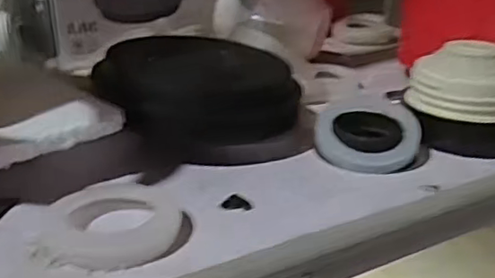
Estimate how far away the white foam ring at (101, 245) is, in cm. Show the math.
Edges: (41, 226), (182, 226)
Actual size ≈ 6.1 cm
Size in the image = 182 - 41 = 141 px
Focal length ≈ 600 px
Depth = focal length × actual size / size in the image = 600 × 6.1 / 141 = 26.0 cm
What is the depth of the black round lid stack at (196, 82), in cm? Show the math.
Edges: (91, 77), (301, 100)
Actual size ≈ 12.4 cm
Size in the image = √((301 - 91)² + (100 - 77)²) = 211 px
Depth = focal length × actual size / size in the image = 600 × 12.4 / 211 = 35.3 cm
